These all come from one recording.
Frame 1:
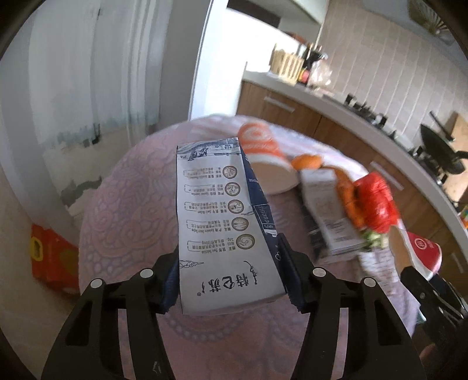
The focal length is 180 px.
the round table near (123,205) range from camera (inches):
6.9
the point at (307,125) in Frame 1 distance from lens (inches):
23.1
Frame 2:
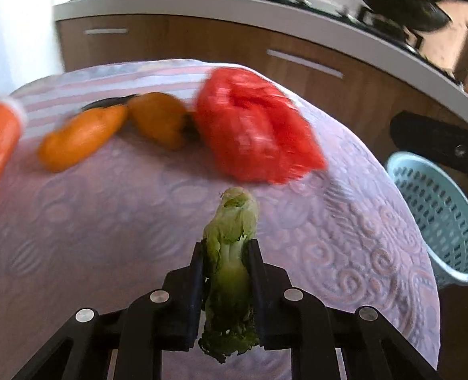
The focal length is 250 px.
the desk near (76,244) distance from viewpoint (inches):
5.2
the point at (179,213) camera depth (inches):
6.5
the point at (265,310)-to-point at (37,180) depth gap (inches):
3.2
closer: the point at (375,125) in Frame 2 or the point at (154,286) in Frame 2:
point at (154,286) in Frame 2
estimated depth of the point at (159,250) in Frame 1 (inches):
6.1
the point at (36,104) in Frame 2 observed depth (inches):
8.3
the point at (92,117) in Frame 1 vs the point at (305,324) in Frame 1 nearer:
point at (305,324) in Frame 1
